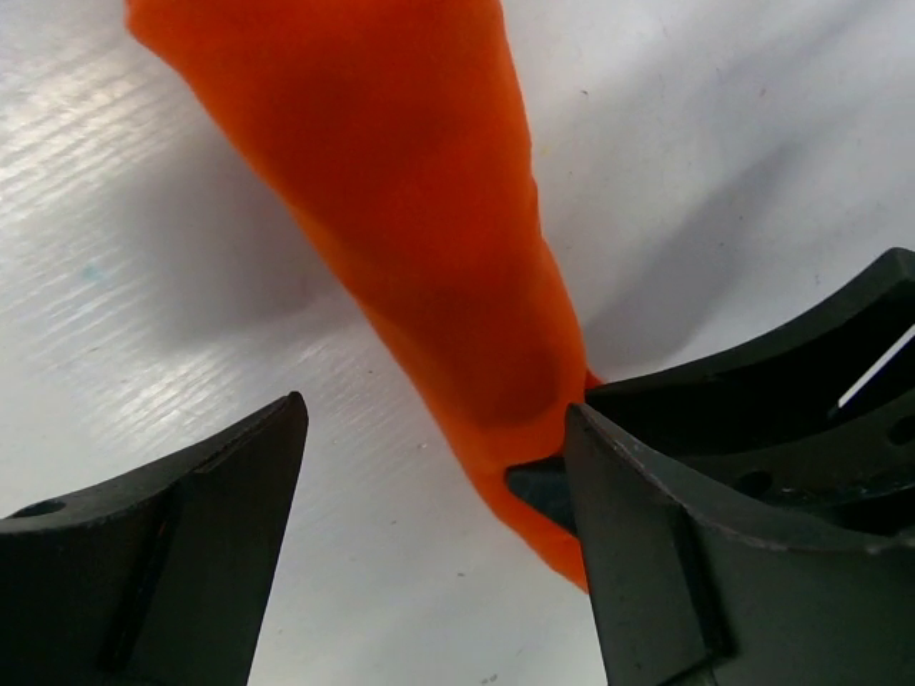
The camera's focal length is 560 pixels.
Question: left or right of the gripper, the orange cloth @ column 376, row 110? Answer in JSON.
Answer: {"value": "left"}

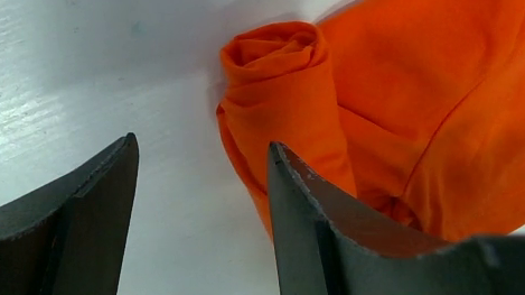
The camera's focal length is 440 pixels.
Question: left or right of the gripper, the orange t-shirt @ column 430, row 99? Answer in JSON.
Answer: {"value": "right"}

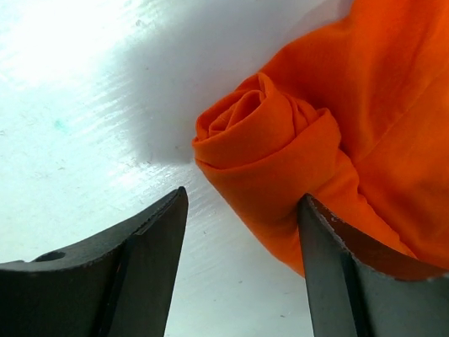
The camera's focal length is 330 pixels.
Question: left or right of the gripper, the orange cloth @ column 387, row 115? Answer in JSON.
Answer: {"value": "right"}

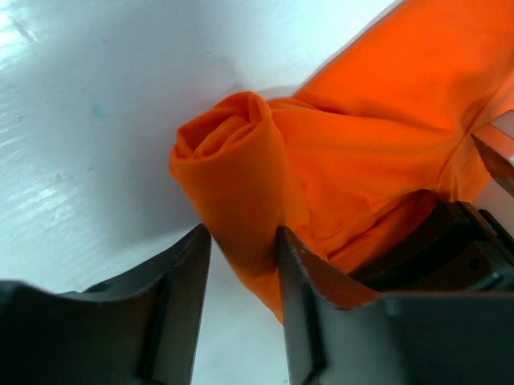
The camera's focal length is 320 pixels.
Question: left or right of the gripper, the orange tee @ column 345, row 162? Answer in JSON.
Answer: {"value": "right"}

